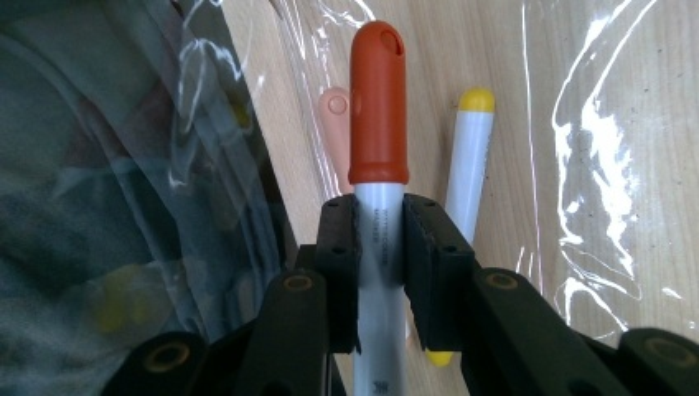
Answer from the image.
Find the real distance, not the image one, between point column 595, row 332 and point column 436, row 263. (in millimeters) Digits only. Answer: 160
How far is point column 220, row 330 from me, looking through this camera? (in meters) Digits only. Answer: 0.223
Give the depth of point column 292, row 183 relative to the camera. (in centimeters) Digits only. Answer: 18.0
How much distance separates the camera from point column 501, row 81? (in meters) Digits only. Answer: 0.158
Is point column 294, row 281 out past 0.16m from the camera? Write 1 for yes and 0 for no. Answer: 0
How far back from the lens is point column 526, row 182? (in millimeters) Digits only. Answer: 167
